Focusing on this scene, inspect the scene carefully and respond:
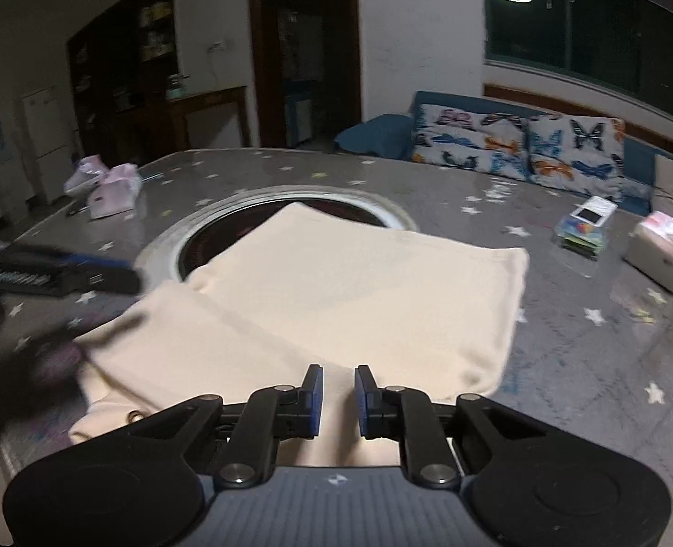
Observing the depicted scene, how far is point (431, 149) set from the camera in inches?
67.34

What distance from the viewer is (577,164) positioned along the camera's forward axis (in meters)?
1.466

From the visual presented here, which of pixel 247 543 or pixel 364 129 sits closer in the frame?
pixel 247 543

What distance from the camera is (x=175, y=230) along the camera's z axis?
0.417m

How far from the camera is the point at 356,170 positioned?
1.871 ft

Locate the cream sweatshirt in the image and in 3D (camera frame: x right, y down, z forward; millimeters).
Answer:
(346, 289), at (9, 14, 287)

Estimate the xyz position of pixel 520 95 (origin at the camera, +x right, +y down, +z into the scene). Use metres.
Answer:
(1.187, -1.168, 1.767)

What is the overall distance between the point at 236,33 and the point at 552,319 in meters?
2.871

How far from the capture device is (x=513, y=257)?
0.974 feet

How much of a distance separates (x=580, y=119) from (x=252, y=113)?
2330mm

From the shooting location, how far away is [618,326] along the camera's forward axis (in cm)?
23.0

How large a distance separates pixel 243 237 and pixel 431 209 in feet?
0.774

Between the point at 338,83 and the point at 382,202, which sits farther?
the point at 338,83

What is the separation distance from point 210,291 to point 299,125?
11.486 feet

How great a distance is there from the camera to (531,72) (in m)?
1.841

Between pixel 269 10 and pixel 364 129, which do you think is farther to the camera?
pixel 269 10

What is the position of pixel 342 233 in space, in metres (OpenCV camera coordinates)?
(0.006, -0.043, 0.370)

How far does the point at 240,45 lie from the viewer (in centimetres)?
218.4
